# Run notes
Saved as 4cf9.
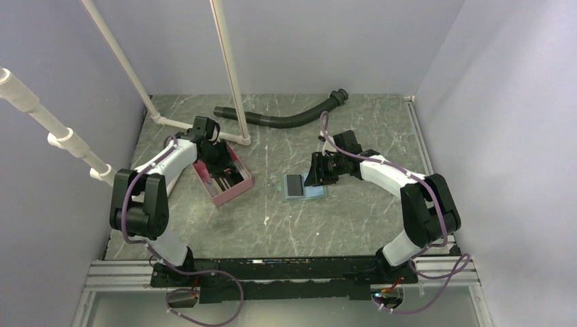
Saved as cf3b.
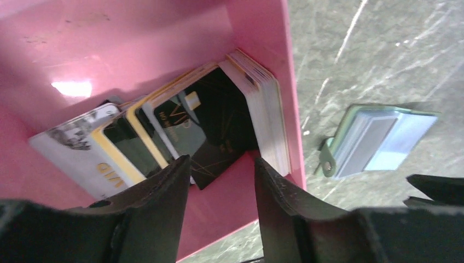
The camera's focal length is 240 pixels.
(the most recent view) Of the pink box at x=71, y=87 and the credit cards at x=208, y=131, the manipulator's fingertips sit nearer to the credit cards.
